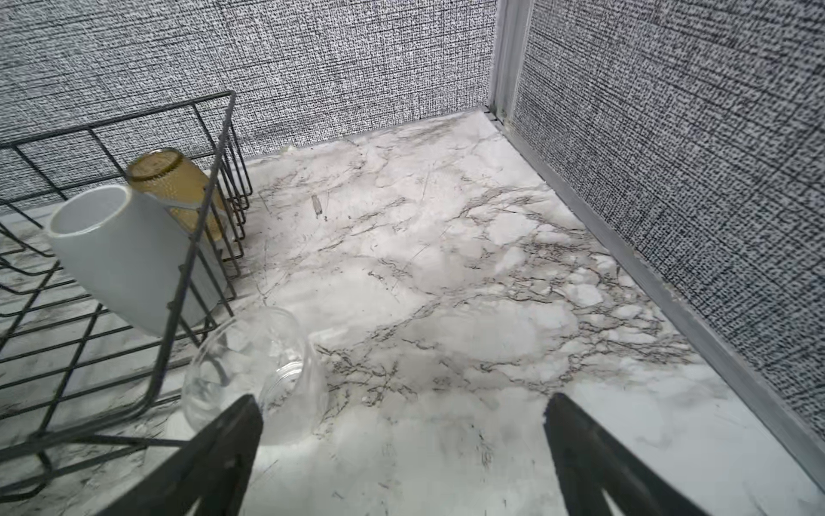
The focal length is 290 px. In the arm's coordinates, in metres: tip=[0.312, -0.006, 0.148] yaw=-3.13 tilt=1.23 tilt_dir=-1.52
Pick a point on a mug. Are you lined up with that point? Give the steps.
Mug: pixel (118, 242)
Going straight down, the gripper lands at: (419, 478)
Error right in the image ~ -0.181 m
Error up in the image ~ 0.103 m
Image right, in the arm's axes = (cos(yaw), sin(yaw)) = (cos(-3.13), sin(-3.13)) = (-1.000, -0.012)
Image up, in the arm's axes = (-sin(yaw), cos(yaw)) = (0.012, -1.000)
Move = error right * image right + error up * image up = -0.181 * (-1.000, -0.012) + 0.103 * (0.012, -1.000) = (0.182, -0.101) m
New position = tip + move = (0.312, -0.006) + (0.182, -0.101) = (0.494, -0.107) m
Length of the move = sqrt(0.182**2 + (-0.101)**2) = 0.208 m
Lined up (within 0.02 m)? 0.208 >= 0.02, so no
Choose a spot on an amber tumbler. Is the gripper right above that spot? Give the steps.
Amber tumbler: pixel (164, 174)
Going straight down, the gripper lands at: (419, 478)
Error right in the image ~ -0.222 m
Error up in the image ~ 0.206 m
Image right, in the arm's axes = (cos(yaw), sin(yaw)) = (cos(-3.13), sin(-3.13)) = (-1.000, -0.012)
Image up, in the arm's axes = (-sin(yaw), cos(yaw)) = (0.012, -1.000)
Move = error right * image right + error up * image up = -0.222 * (-1.000, -0.012) + 0.206 * (0.012, -1.000) = (0.224, -0.203) m
New position = tip + move = (0.312, -0.006) + (0.224, -0.203) = (0.536, -0.209) m
Length of the move = sqrt(0.224**2 + (-0.203)**2) = 0.302 m
Lined up (within 0.02 m)? 0.302 >= 0.02, so no
